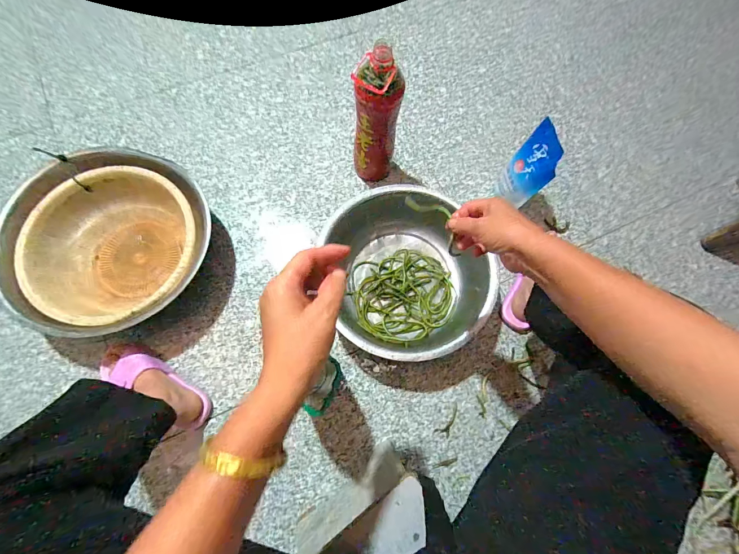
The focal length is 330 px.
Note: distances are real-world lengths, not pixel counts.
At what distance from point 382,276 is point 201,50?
77.3 centimetres

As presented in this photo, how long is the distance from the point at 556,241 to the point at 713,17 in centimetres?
129.6

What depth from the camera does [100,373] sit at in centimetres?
63.7

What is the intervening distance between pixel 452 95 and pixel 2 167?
110.3 cm

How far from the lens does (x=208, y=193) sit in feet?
2.525

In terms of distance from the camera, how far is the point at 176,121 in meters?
0.826

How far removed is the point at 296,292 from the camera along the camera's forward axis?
0.255 metres

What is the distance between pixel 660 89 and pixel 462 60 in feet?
1.820

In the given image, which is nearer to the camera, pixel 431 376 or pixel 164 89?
pixel 431 376

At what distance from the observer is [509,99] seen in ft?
2.920

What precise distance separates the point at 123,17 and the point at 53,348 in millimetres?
855

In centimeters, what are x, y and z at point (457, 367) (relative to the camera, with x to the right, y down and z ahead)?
(17.8, 18.4, 67.3)

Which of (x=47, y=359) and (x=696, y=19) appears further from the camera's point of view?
(x=696, y=19)

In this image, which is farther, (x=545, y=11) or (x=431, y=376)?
(x=545, y=11)

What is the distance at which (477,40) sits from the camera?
94.6 cm

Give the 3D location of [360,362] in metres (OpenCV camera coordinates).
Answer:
(-0.018, 0.174, 0.674)

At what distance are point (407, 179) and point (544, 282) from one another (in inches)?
20.67

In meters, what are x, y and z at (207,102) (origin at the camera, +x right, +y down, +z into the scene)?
(-0.411, -0.442, 0.844)

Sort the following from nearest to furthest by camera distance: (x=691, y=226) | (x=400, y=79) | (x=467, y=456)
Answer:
1. (x=400, y=79)
2. (x=467, y=456)
3. (x=691, y=226)

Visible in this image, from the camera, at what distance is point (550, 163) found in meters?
0.648

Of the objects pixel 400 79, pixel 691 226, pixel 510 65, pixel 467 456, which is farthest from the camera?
pixel 510 65

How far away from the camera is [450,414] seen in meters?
0.653

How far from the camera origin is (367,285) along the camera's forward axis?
71.2 centimetres
